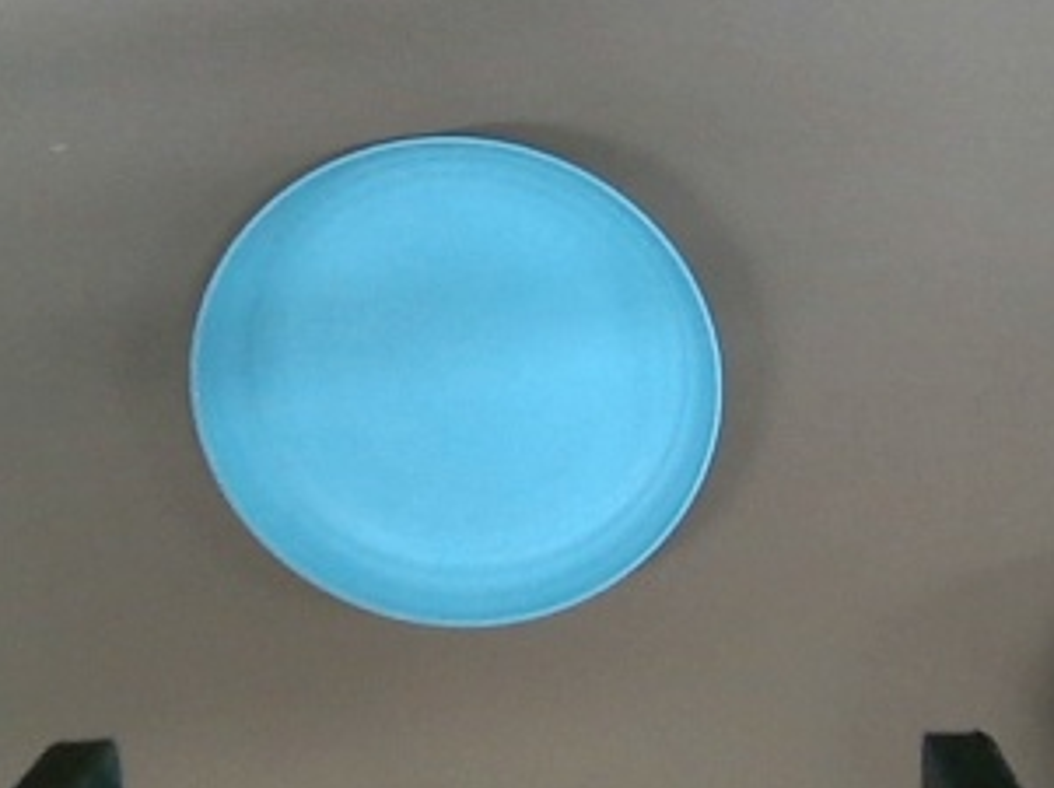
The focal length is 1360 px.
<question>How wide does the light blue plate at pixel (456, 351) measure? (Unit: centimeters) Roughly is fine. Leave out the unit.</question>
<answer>20</answer>
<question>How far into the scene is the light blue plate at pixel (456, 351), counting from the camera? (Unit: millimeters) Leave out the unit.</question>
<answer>532</answer>
